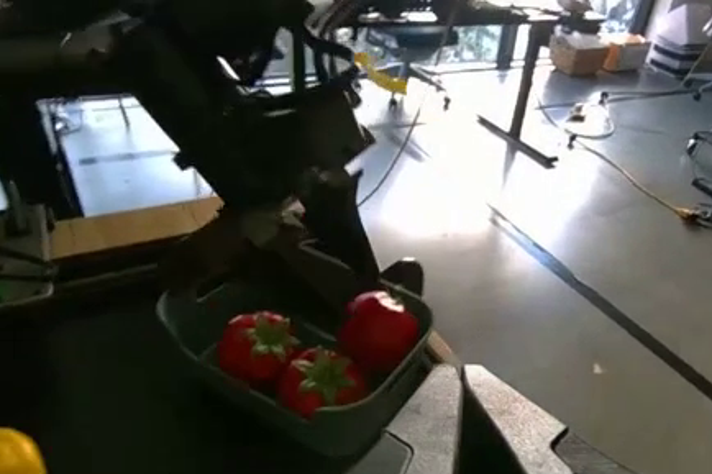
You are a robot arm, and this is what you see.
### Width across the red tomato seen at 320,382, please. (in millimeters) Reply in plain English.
The real-world width of the red tomato seen at 320,382 is close to 62 mm.

